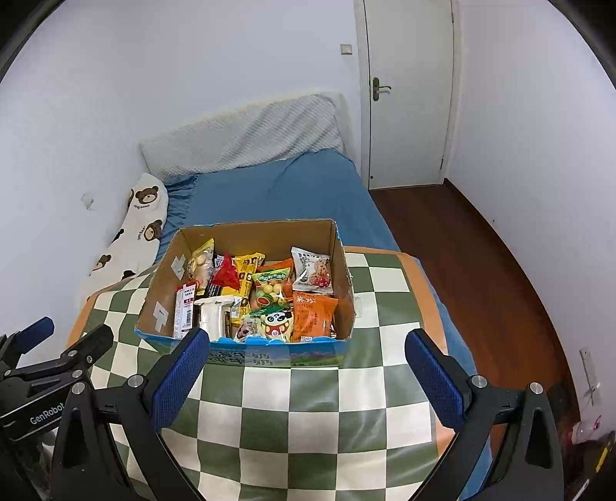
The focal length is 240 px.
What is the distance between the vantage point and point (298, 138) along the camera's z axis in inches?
60.03

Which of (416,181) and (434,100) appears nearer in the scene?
(434,100)

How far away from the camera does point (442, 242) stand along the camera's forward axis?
152.9cm

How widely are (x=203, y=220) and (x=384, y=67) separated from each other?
1.613 meters

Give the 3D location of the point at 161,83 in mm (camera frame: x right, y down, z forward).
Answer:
(-1001, -1238, 1075)

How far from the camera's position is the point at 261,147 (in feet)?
5.023

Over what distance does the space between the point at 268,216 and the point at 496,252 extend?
1.700 metres

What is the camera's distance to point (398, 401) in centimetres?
32.4

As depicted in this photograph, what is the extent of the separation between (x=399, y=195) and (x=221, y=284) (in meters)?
1.861

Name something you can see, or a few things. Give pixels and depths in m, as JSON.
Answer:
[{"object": "white wrapped bar", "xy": [213, 315], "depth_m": 0.379}, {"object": "open cardboard box", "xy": [161, 296], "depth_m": 0.388}, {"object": "red triangular packet", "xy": [226, 275], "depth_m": 0.427}, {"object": "green-and-white checkered table", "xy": [308, 404], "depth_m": 0.335}, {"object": "blue sheet", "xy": [277, 193], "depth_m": 1.300}, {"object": "panda packet", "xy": [275, 325], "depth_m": 0.376}]

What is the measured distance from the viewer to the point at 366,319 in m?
0.418

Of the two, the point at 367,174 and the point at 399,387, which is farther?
the point at 367,174

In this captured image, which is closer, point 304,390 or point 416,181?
point 304,390

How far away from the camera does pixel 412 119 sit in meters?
1.524

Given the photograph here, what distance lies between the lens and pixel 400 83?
4.260ft

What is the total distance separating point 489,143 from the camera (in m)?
1.241

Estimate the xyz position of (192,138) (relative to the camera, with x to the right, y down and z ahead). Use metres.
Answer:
(-0.806, -0.879, 1.411)

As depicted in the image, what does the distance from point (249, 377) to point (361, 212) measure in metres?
0.949
